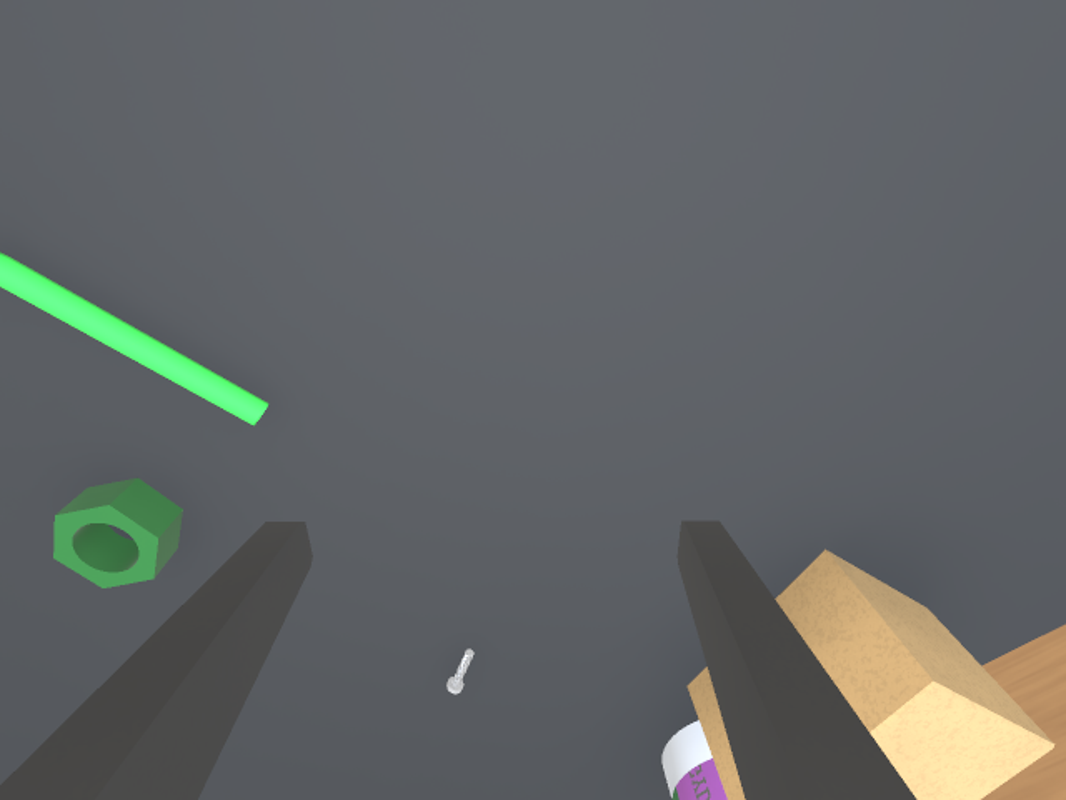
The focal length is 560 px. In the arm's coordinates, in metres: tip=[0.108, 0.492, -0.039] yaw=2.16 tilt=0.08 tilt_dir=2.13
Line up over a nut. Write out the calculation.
Nut: at (112, 549)
Going straight down, the gripper lands at: (493, 413)
Offset right in the image ≈ -0.112 m
Offset up in the image ≈ -0.036 m
Image right, in the arm's axes = (cos(yaw), sin(yaw)) = (cos(2.16), sin(2.16)) = (-0.556, 0.831)
Image up, in the arm's axes = (-sin(yaw), cos(yaw)) = (-0.831, -0.556)
Move = offset right · image right + offset up · image up = -0.112 · (-0.556, 0.831) + (-0.036) · (-0.831, -0.556) = (0.092, -0.073) m
Target = tip + move = (0.108, 0.492) + (0.092, -0.073) = (0.200, 0.419) m
Length of the move = √(0.092² + (-0.073)²) = 0.117 m
Lined up before moving (within 0.02 m)? 0.117 ≥ 0.02, so no
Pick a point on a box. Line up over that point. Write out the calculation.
Box: at (896, 687)
Going straight down, the gripper lands at: (493, 413)
Offset right in the image ≈ 0.103 m
Offset up in the image ≈ -0.062 m
Image right, in the arm's axes = (cos(yaw), sin(yaw)) = (cos(2.16), sin(2.16)) = (-0.556, 0.831)
Image up, in the arm's axes = (-sin(yaw), cos(yaw)) = (-0.831, -0.556)
Move = offset right · image right + offset up · image up = 0.103 · (-0.556, 0.831) + (-0.062) · (-0.831, -0.556) = (-0.006, 0.120) m
Target = tip + move = (0.108, 0.492) + (-0.006, 0.120) = (0.102, 0.612) m
Length of the move = √((-0.006)² + 0.120²) = 0.120 m
Lined up before moving (within 0.02 m)? 0.120 ≥ 0.02, so no
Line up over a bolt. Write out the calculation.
Bolt: at (457, 680)
Going straight down, the gripper lands at: (493, 413)
Offset right in the image ≈ -0.017 m
Offset up in the image ≈ -0.101 m
Image right, in the arm's axes = (cos(yaw), sin(yaw)) = (cos(2.16), sin(2.16)) = (-0.556, 0.831)
Image up, in the arm's axes = (-sin(yaw), cos(yaw)) = (-0.831, -0.556)
Move = offset right · image right + offset up · image up = -0.017 · (-0.556, 0.831) + (-0.101) · (-0.831, -0.556) = (0.093, 0.042) m
Target = tip + move = (0.108, 0.492) + (0.093, 0.042) = (0.201, 0.534) m
Length of the move = √(0.093² + 0.042²) = 0.102 m
Lined up before moving (within 0.02 m)? 0.102 ≥ 0.02, so no
